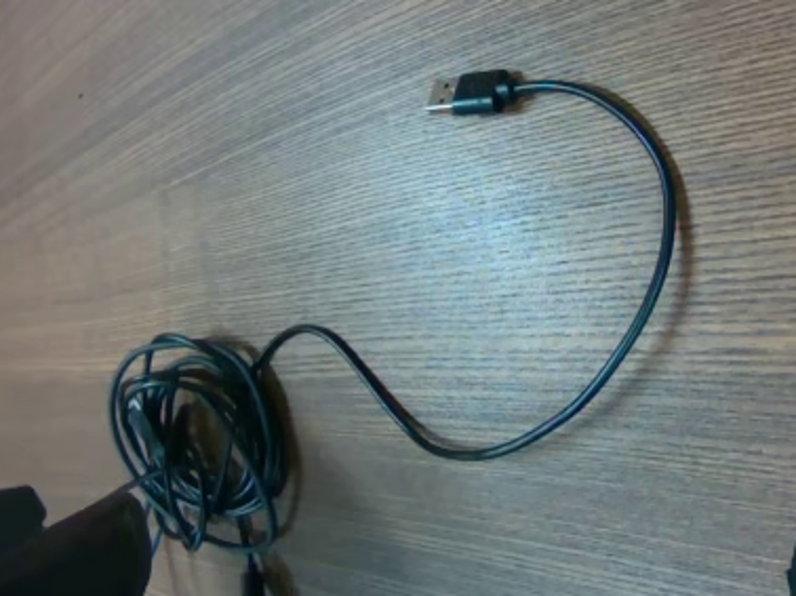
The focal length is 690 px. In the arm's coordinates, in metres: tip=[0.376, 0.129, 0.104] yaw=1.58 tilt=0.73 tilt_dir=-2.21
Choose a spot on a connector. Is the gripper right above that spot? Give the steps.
Connector: pixel (481, 91)
Going straight down, the gripper lands at: (723, 404)
Offset right in the image: about -0.078 m
Offset up in the image: about 0.096 m
Image right, in the arm's axes = (cos(yaw), sin(yaw)) = (cos(1.58), sin(1.58)) = (-0.009, 1.000)
Image up, in the arm's axes = (-sin(yaw), cos(yaw)) = (-1.000, -0.009)
Move = offset right * image right + offset up * image up = -0.078 * (-0.009, 1.000) + 0.096 * (-1.000, -0.009) = (-0.095, -0.079) m
Goal = tip + move = (0.376, 0.129) + (-0.095, -0.079) = (0.281, 0.050) m
Length of the move = sqrt((-0.095)^2 + (-0.079)^2) = 0.124 m
Lined up (within 0.02 m)? 0.124 >= 0.02, so no
